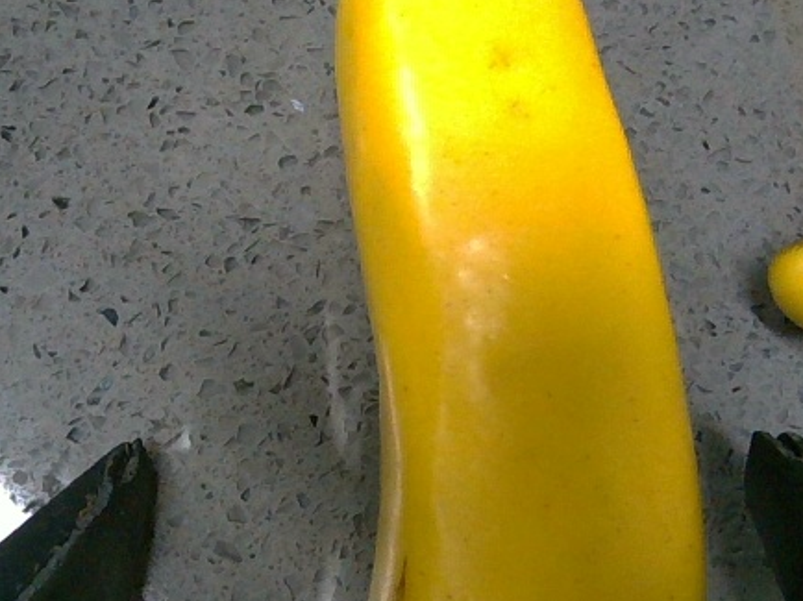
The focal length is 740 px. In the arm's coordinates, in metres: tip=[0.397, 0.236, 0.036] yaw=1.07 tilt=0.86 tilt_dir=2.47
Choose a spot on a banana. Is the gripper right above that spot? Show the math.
Banana: pixel (537, 585)
Spot straight below the gripper: (425, 458)
Error right in the picture ≈ 0.005 m
Error up in the picture ≈ -0.015 m
Picture right, in the arm's axes = (cos(yaw), sin(yaw)) = (cos(1.07), sin(1.07)) = (0.480, 0.877)
Picture up, in the arm's axes = (-sin(yaw), cos(yaw)) = (-0.877, 0.480)
Move = error right × picture right + error up × picture up = 0.005 × (0.480, 0.877) + (-0.015) × (-0.877, 0.480) = (0.016, -0.003) m
New position = tip + move = (0.397, 0.236) + (0.016, -0.003) = (0.413, 0.233) m
Length of the move = √(0.016² + (-0.003)²) = 0.016 m
Lined up (within 0.02 m)? 0.016 < 0.02, so yes
